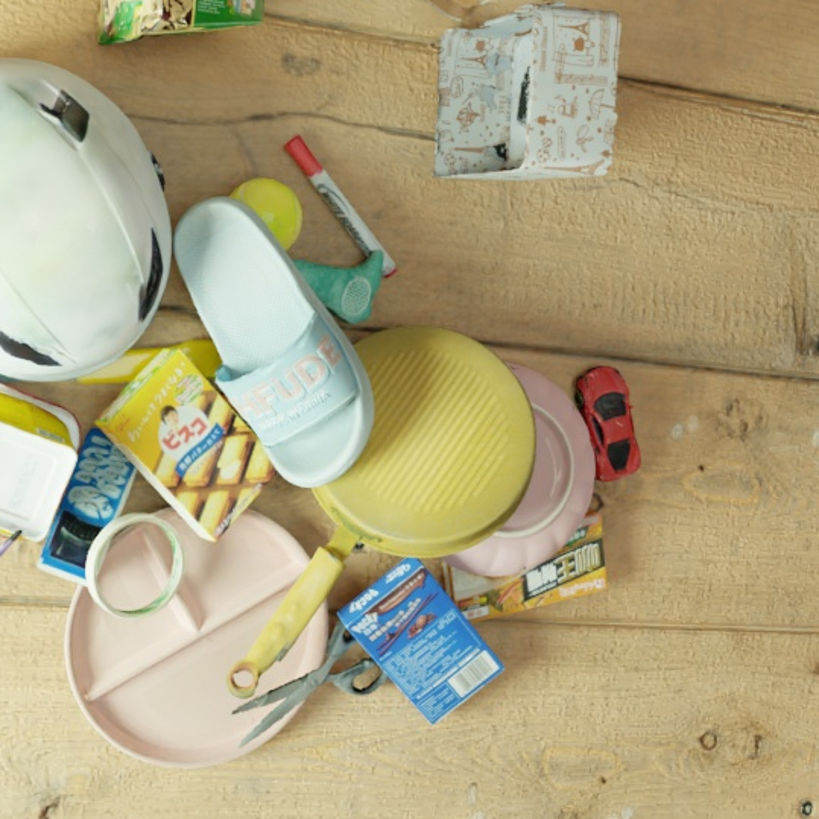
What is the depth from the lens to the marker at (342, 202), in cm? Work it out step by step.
Opposite edges: (289, 139), (391, 275)
Physical size parallel to the image plane ≈ 14.5 cm
Apparent size = sqrt((391 - 289)^2 + (275 - 139)^2) = 170 px
Focal length ≈ 1390 px
Depth = focal length * physical size / apparent size = 1390 * 14.5 / 170 = 118.6 cm
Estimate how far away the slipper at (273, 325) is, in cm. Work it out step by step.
Opposite edges: (180, 219), (353, 465)
Physical size parallel to the image plane ≈ 23.6 cm
Apparent size = sqrt((353 - 180)^2 + (465 - 219)^2) = 301 px
Depth = focal length * physical size / apparent size = 1390 * 23.6 / 301 = 109.0 cm
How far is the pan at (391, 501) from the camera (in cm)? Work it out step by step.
Opposite edges: (389, 329), (248, 696)
Physical size parallel to the image plane ≈ 32.7 cm
Apparent size = sqrt((389 - 248)^2 + (696 - 329)^2) = 393 px
Depth = focal length * physical size / apparent size = 1390 * 32.7 / 393 = 115.7 cm
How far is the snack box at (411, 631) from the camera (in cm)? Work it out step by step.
Opposite edges: (375, 581), (469, 698)
Physical size parallel to the image plane ≈ 13.0 cm
Apparent size = sqrt((469 - 375)^2 + (698 - 581)^2) = 150 px
Depth = focal length * physical size / apparent size = 1390 * 13.0 / 150 = 120.5 cm
